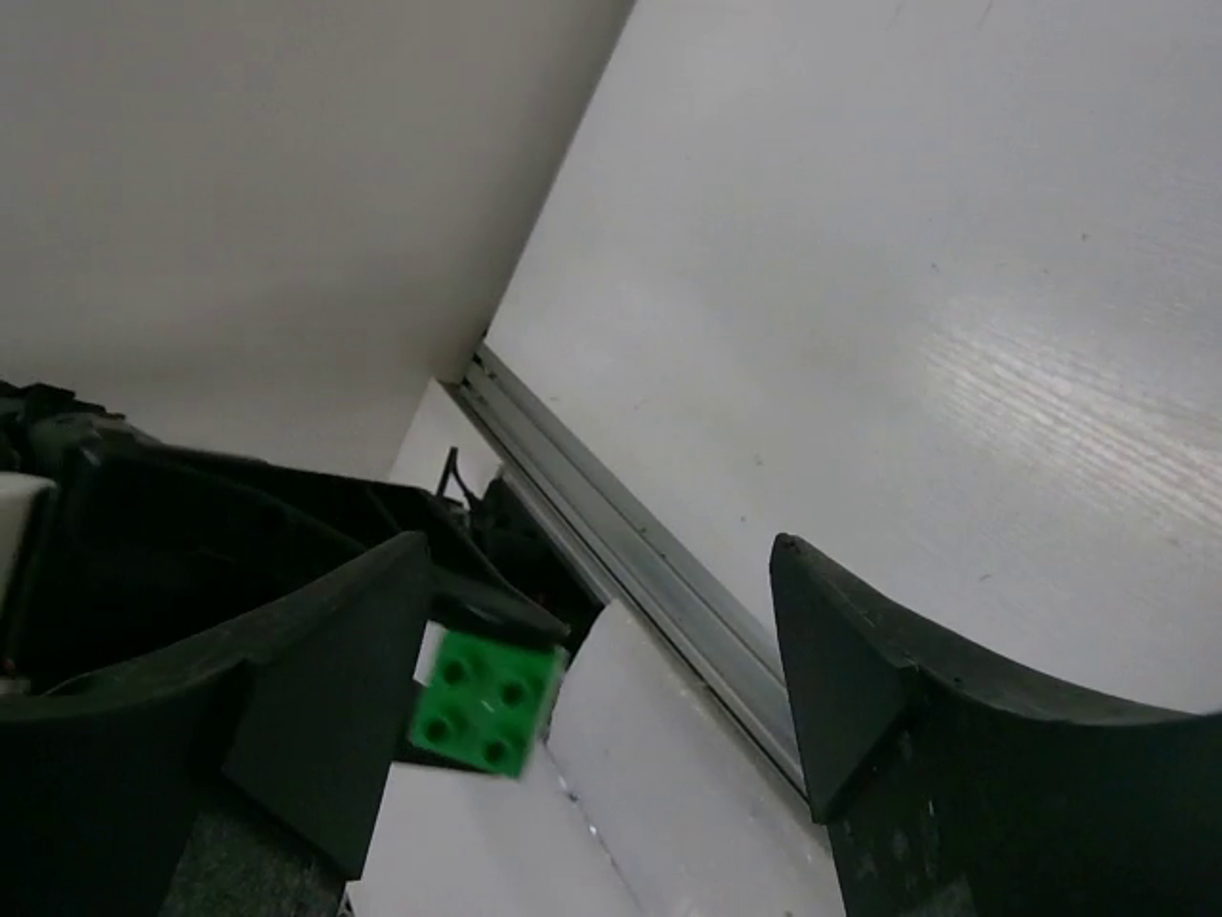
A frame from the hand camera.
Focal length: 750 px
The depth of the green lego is 195 mm.
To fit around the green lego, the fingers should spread 32 mm.
